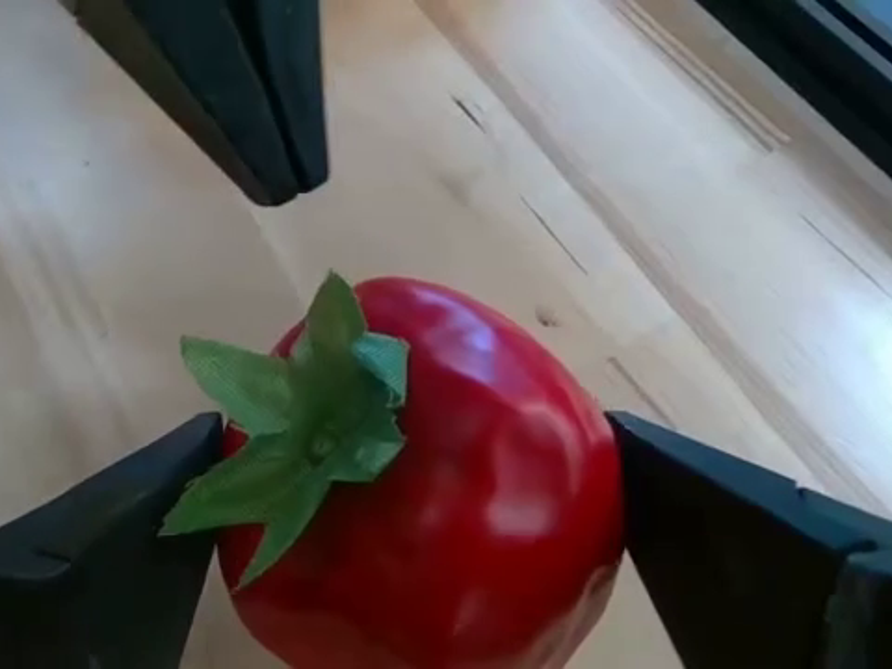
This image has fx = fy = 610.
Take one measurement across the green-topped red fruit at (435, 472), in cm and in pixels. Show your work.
Real span ~ 5.8 cm
Endpoints: (209, 472), (619, 472)
Span in pixels = 619 - 209 = 410 px
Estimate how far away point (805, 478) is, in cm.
14.6
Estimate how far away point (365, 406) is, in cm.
7.8
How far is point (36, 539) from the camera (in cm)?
6.1
